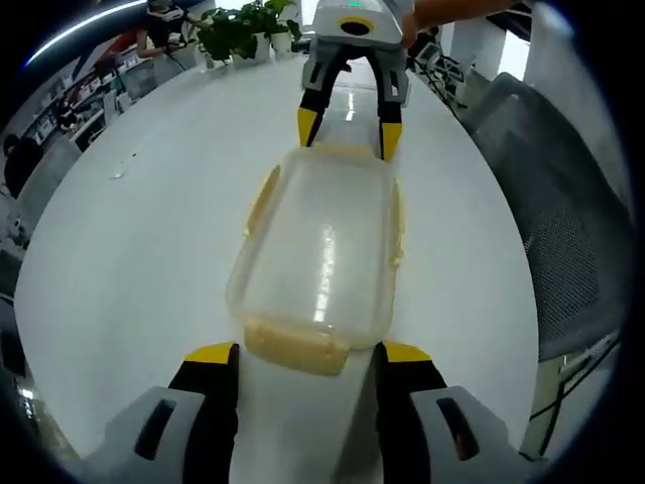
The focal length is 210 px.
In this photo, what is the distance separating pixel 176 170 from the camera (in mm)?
218

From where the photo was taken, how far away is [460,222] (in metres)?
0.169

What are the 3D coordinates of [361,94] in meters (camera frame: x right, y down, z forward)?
(0.079, -0.273, 0.314)

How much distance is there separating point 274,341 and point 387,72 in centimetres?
24.9

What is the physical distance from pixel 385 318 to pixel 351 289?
0.030 meters

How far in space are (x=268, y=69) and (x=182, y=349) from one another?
0.688 meters

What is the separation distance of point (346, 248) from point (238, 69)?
77.0 cm

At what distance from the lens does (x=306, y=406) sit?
104mm

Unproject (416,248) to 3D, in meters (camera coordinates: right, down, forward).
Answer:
(0.078, 0.004, 0.156)

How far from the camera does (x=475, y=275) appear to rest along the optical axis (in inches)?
5.60

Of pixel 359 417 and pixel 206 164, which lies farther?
pixel 206 164

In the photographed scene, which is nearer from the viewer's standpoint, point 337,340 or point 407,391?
point 407,391

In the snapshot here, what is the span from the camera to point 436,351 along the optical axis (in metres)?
0.117

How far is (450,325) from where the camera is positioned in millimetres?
125

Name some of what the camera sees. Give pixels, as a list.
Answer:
- clear plastic food container (318, 253)
- white desk (122, 253)

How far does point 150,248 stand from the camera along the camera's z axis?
162mm

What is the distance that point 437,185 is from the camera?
0.192 meters

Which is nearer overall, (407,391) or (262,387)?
(407,391)
